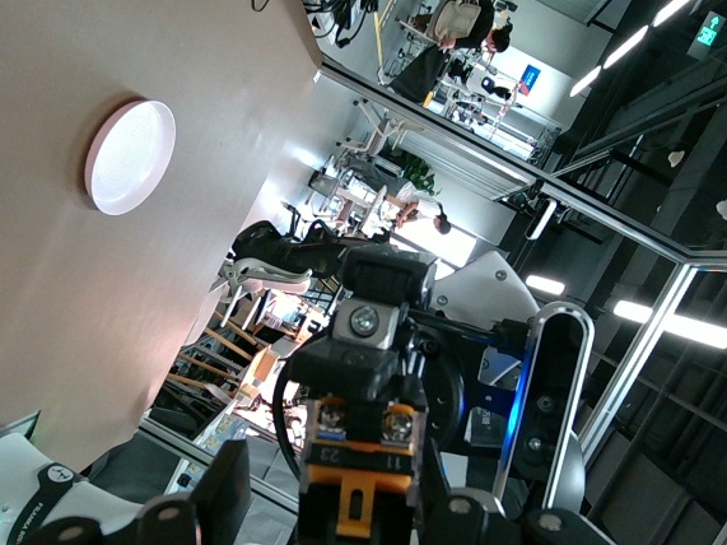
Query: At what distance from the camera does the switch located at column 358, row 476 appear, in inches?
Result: 4.9 inches
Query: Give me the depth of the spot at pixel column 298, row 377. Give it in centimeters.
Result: 12.4 centimeters
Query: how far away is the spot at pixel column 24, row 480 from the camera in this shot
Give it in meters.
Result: 0.719 meters
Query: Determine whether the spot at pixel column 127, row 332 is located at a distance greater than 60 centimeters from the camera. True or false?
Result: true
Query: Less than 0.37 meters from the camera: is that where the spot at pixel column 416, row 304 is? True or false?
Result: true
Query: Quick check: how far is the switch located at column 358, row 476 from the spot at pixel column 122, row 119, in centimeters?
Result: 67.3 centimeters
